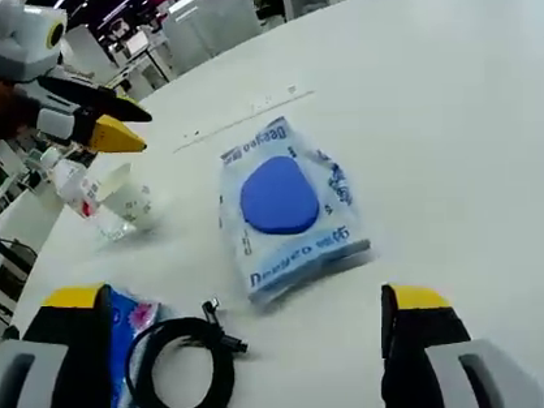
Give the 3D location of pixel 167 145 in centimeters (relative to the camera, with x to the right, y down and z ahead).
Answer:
(-22.4, -12.3, 54.9)

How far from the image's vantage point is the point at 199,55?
42.57 inches

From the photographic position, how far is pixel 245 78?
611mm

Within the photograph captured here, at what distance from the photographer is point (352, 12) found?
66.1 centimetres

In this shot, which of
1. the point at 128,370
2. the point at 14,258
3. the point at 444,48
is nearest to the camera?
the point at 128,370

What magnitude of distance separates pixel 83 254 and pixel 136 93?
3684 mm

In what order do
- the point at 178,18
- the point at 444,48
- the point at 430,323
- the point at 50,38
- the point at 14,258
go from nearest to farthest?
1. the point at 430,323
2. the point at 50,38
3. the point at 444,48
4. the point at 14,258
5. the point at 178,18

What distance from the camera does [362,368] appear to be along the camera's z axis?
0.554 feet

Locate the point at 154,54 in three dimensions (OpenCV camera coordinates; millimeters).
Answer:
(-1616, -2067, 3154)

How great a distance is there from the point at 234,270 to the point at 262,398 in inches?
5.25

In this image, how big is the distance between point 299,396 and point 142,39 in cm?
402.3

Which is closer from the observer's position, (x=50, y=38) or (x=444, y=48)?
(x=50, y=38)

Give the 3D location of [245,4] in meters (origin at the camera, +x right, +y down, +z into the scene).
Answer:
(-0.086, -0.793, 0.889)

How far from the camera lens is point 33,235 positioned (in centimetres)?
145.2

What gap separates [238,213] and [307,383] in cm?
19.3

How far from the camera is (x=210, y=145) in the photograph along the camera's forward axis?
46.5 cm

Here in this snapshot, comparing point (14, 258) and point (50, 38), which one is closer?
point (50, 38)

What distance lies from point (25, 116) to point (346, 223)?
30.2cm

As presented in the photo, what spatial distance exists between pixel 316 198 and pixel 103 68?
18.305ft

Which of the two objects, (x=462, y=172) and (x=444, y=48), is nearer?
(x=462, y=172)

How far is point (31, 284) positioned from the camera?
42.9 centimetres

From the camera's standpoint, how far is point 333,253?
22.1 centimetres

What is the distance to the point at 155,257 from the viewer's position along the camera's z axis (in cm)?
33.4
